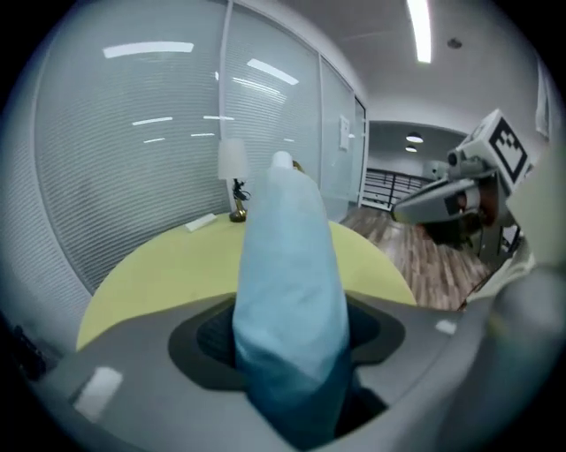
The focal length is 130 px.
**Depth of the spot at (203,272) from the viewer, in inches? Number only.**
12.9

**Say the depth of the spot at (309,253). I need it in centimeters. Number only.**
8.2

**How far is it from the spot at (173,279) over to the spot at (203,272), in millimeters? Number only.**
92

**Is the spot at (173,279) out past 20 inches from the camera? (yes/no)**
No.

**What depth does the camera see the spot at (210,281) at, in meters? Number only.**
0.300

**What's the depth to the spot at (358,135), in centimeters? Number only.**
218.3

